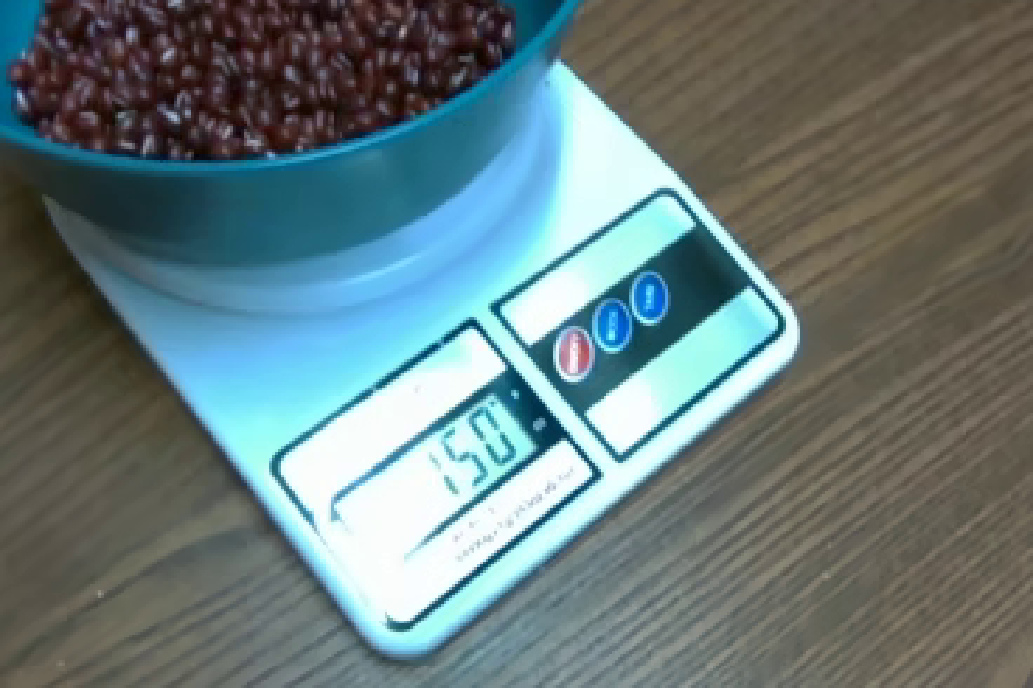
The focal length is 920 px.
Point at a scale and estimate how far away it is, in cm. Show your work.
Pixel: (444, 380)
Edges: (221, 445), (632, 132)
Apparent size = √((632 − 221)² + (445 − 132)²) = 517 px
True size ≈ 15.0 cm
Distance = focal length × true size ÷ apparent size = 920 × 15.0 ÷ 517 = 26.7 cm
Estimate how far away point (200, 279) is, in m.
0.229
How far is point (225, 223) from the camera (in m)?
0.189
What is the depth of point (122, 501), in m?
0.245
